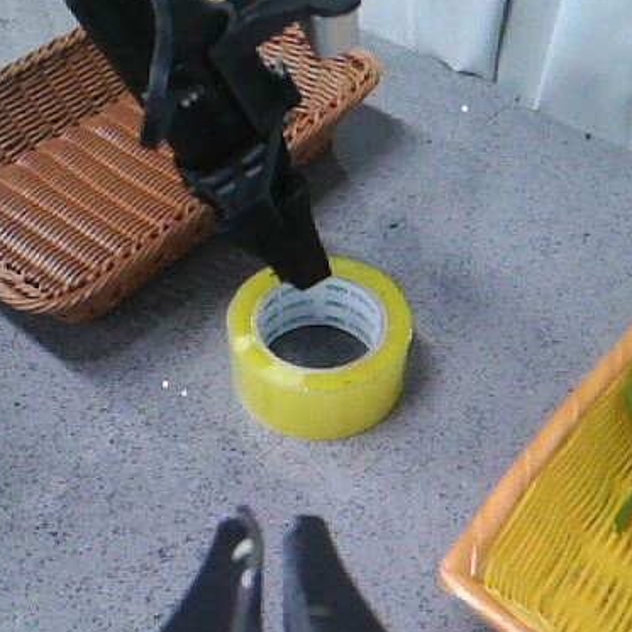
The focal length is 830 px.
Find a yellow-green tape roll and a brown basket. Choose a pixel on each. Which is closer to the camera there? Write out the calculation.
Yellow-green tape roll: at (317, 404), depth ≈ 47.3 cm
Brown basket: at (21, 173), depth ≈ 65.2 cm
Compare the depths: 47.3 < 65.2
Closer: yellow-green tape roll
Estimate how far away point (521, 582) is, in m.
0.402
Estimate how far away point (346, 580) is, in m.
0.093
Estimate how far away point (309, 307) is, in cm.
54.8
